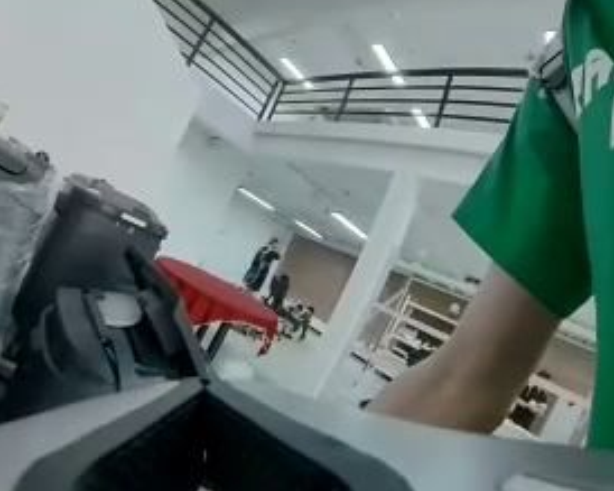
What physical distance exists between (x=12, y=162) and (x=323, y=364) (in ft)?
9.55

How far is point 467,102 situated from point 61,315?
13.017 ft

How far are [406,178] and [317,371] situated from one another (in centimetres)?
191.1

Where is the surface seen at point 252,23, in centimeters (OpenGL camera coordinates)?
(-92.6, 467.0, -628.0)

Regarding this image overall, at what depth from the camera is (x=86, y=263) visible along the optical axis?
4.205 ft

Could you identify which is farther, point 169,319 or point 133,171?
point 133,171

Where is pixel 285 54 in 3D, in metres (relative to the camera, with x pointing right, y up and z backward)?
(-0.314, 4.485, -7.411)

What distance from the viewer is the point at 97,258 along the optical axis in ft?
4.32

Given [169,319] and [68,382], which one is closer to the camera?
[68,382]

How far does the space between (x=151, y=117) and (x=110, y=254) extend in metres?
1.23

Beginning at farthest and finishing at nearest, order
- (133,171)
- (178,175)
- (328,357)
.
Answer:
(178,175), (328,357), (133,171)

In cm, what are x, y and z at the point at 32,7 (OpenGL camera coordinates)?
(-151.9, 142.4, -127.3)

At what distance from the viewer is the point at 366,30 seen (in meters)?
5.92

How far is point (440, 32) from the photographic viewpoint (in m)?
5.22

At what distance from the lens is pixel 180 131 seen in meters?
2.32

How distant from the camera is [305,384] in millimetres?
3047

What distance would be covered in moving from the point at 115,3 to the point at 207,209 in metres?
4.40

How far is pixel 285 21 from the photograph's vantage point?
18.752 feet

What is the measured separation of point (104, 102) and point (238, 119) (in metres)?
2.68

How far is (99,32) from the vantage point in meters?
1.63

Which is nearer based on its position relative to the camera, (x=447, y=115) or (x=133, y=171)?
(x=133, y=171)

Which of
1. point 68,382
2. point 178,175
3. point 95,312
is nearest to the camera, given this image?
point 68,382

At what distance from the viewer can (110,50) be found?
173.0cm
